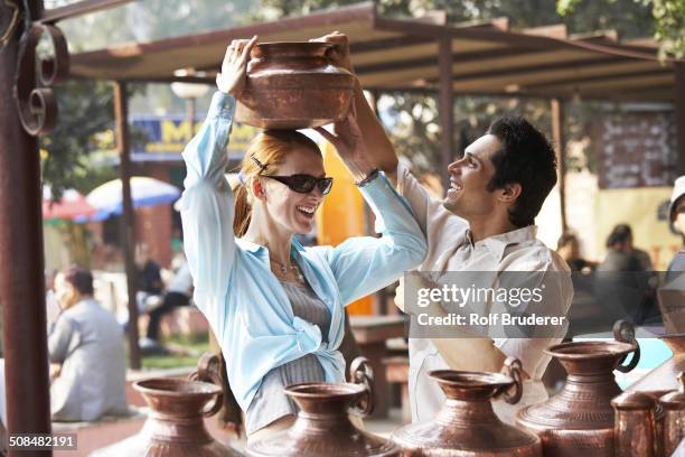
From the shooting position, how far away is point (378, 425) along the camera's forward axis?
27.7ft

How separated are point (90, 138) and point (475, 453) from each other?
11.3 m

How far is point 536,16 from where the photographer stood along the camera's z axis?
45.9 ft

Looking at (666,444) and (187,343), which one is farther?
(187,343)

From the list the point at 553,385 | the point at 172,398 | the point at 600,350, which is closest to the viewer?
the point at 172,398

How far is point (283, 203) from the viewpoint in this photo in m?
2.97

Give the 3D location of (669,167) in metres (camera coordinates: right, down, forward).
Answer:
(4.35, -0.81, 14.82)

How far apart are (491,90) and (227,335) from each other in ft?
34.1

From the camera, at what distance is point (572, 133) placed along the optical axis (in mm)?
18344

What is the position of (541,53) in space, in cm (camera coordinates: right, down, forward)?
(173, -152, 969)

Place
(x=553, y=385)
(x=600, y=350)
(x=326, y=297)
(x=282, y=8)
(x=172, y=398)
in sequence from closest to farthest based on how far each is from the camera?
(x=172, y=398)
(x=600, y=350)
(x=326, y=297)
(x=553, y=385)
(x=282, y=8)

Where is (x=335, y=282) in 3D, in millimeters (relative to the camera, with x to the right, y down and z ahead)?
(-21, 154, 3164)

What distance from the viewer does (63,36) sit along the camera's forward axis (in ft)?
10.5

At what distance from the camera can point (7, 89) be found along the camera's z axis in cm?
335

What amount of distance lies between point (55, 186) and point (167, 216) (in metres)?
16.3

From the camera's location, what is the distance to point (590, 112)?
16781 mm

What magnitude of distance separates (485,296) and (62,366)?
17.3 ft

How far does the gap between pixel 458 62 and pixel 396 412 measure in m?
3.26

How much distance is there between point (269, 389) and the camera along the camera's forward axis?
2863 mm

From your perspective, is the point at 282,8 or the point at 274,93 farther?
the point at 282,8

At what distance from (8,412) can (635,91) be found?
11.8 metres

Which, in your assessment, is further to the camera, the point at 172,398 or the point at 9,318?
the point at 9,318

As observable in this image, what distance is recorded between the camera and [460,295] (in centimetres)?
320
